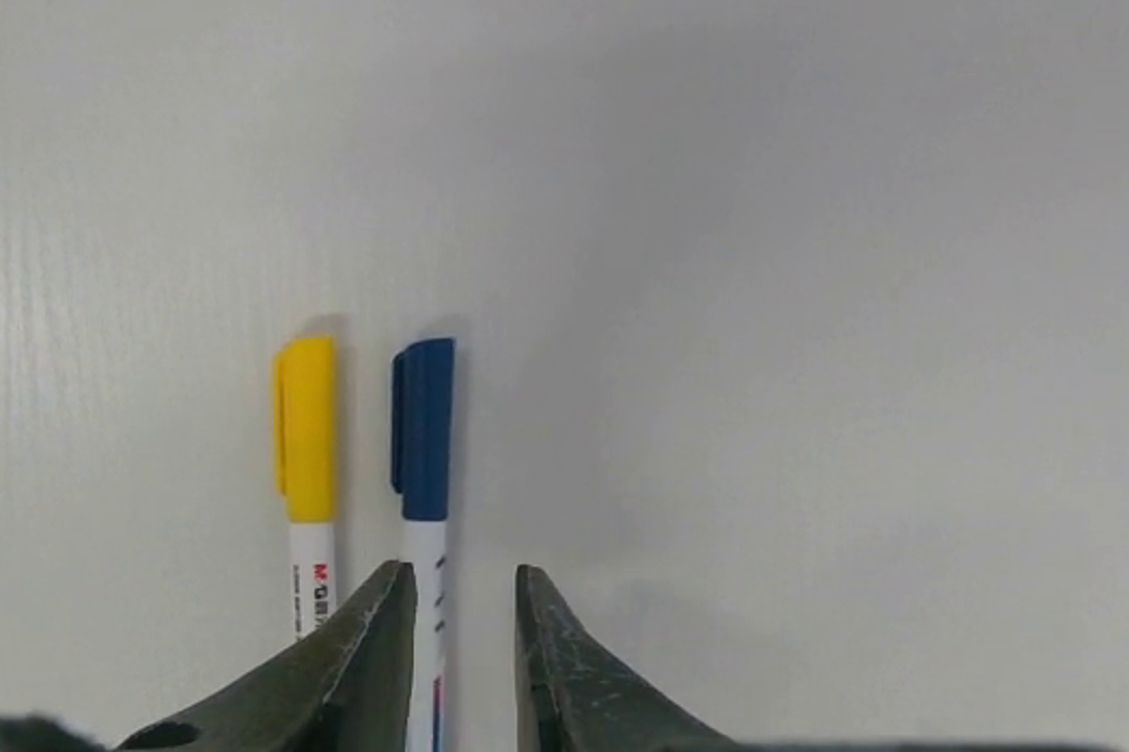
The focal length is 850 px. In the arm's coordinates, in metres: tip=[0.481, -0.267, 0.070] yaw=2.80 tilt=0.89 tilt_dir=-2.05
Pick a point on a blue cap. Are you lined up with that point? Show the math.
Blue cap: pixel (423, 369)
Where the gripper would land, going straight down: (473, 562)
Error right in the picture ≈ -0.013 m
Error up in the picture ≈ 0.045 m
Picture right, in the arm's axes = (cos(yaw), sin(yaw)) = (cos(2.80), sin(2.80)) = (-0.942, 0.335)
Picture up, in the arm's axes = (-sin(yaw), cos(yaw)) = (-0.335, -0.942)
Move = error right × picture right + error up × picture up = -0.013 × (-0.942, 0.335) + 0.045 × (-0.335, -0.942) = (-0.003, -0.047) m
Goal = tip + move = (0.481, -0.267) + (-0.003, -0.047) = (0.478, -0.314) m
Distance to move = √((-0.003)² + (-0.047)²) = 0.047 m
Lined up (within 0.02 m)? 0.047 ≥ 0.02, so no
